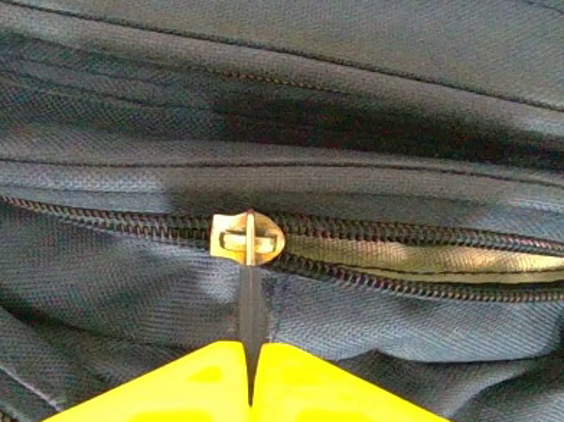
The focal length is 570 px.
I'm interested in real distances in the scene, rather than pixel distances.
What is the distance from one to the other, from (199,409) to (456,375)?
9.5cm

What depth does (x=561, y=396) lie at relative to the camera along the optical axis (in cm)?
15.0

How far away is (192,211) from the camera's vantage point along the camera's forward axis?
0.384 ft

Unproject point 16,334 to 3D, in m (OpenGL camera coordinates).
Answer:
(-0.062, -0.029, -0.129)

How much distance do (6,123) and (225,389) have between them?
0.243ft

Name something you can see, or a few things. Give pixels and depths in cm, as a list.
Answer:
- metal slider (248, 238): 11.3 cm

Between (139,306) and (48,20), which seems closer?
(48,20)

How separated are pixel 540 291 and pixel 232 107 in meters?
0.084

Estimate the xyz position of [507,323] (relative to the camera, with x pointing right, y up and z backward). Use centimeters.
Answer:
(5.5, -2.7, -14.2)

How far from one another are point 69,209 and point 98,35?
1.52 inches

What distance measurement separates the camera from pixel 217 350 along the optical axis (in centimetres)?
8.7

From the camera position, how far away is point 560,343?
0.499 feet

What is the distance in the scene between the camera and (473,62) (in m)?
0.116

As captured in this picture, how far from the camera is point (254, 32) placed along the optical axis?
105 millimetres

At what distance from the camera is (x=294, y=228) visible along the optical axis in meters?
0.119

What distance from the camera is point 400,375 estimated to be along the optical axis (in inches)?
5.70

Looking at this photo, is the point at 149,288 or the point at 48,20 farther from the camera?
the point at 149,288
